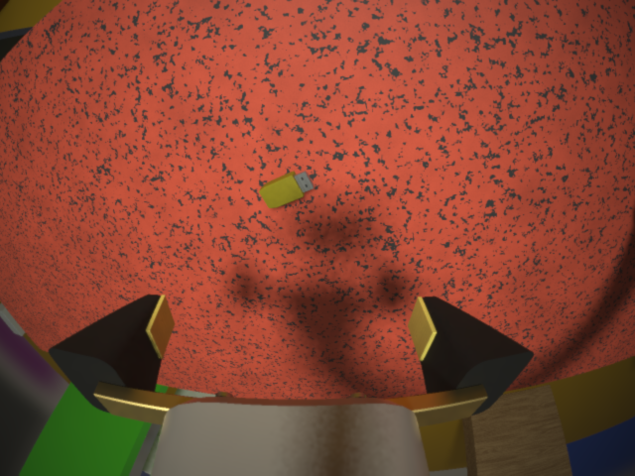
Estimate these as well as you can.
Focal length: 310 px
From the surface at 420,186, how far is the plug @ 286,188? A rough figure will do. Tell me briefly.
Best guess: 98 mm.

Which is at less depth: the surface at 503,471 or the plug @ 286,188? Tell me briefly.
The plug @ 286,188 is closer.

I'm trying to figure out if the surface at 388,17 or the surface at 393,227 is closer to the camera. Which? Tell me briefly.
The surface at 388,17, it seems.

am i right that the surface at 387,148 is further from camera than the surface at 574,327
No

Estimate depth: the surface at 420,186. A rough figure will do. Tell me briefly.
Approximately 217 mm.

Camera-to-surface at 20,151 range? A rough figure will do. Tell me briefly.
Roughly 227 mm.

